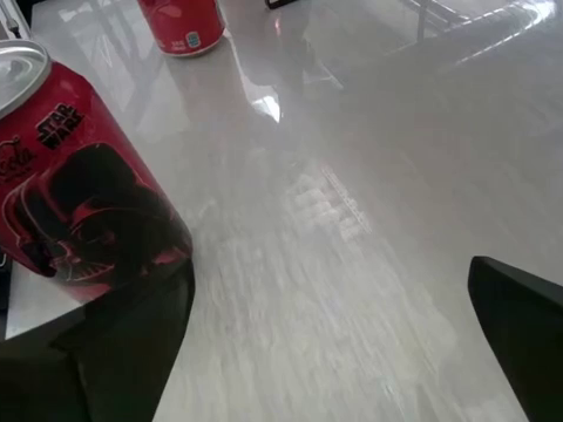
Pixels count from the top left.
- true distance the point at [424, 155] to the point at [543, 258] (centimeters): 9
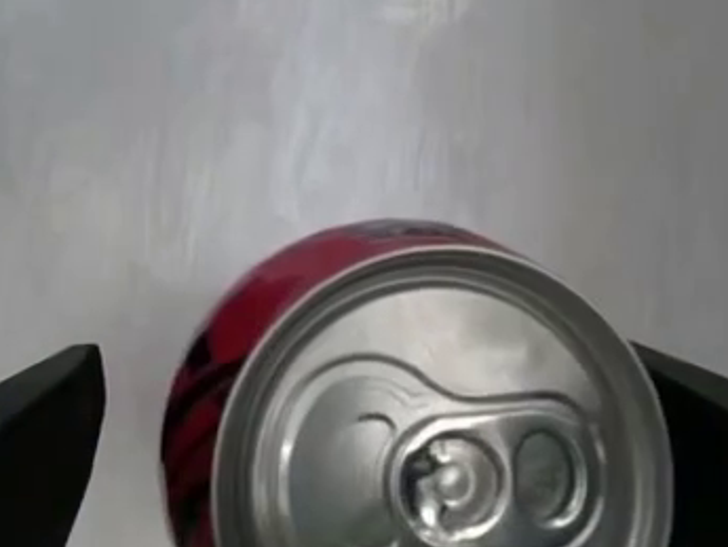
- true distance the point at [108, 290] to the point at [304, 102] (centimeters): 8
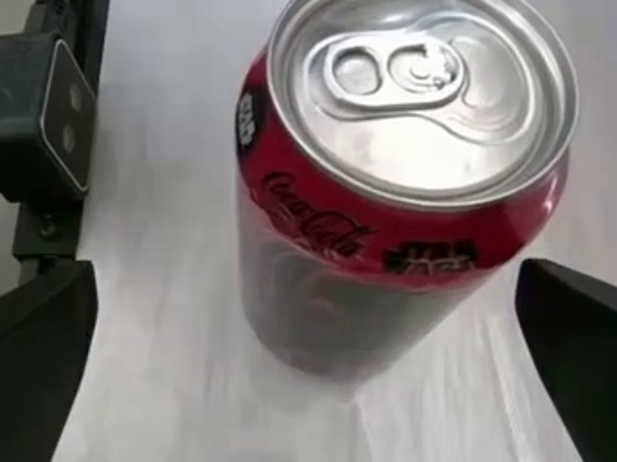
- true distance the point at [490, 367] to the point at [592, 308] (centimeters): 12
